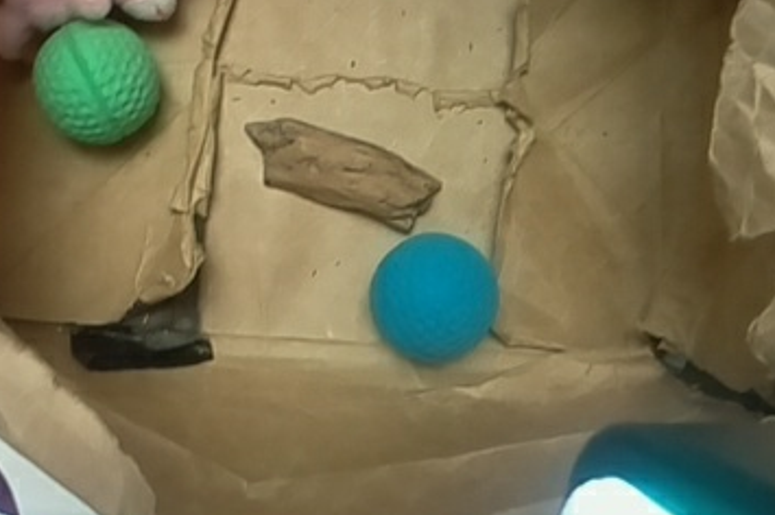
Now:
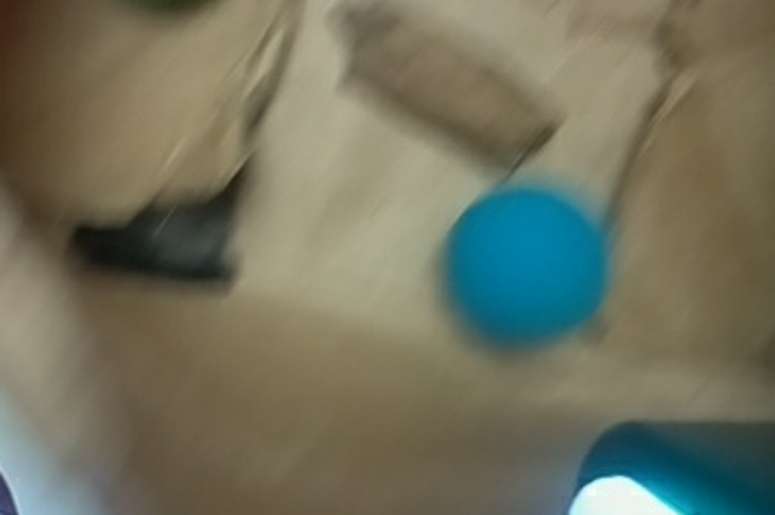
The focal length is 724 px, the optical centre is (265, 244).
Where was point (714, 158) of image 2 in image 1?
[563, 189]
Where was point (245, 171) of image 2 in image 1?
[203, 265]
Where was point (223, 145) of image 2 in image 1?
[182, 249]
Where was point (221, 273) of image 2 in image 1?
[200, 346]
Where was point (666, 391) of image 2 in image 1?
[564, 377]
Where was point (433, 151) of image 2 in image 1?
[346, 224]
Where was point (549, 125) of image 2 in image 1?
[432, 187]
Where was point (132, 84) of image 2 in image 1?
[98, 214]
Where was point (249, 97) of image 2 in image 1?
[194, 208]
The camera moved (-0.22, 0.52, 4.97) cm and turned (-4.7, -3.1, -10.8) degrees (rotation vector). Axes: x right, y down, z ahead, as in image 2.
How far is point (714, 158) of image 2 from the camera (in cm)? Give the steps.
Same point in image 1: (563, 189)
Lens distortion: too large to triangulate
Depth by eye ≈ 18.9 cm
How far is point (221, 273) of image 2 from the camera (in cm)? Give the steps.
Same point in image 1: (200, 346)
Lens distortion: small
Corrected for the turn = (200, 346) rotated by (4.7, 3.1, 10.8) degrees = (227, 276)
Disparity in x = 227 - 221 = 6 px, too small to triangulate
Depth by eye ≈ 20.9 cm
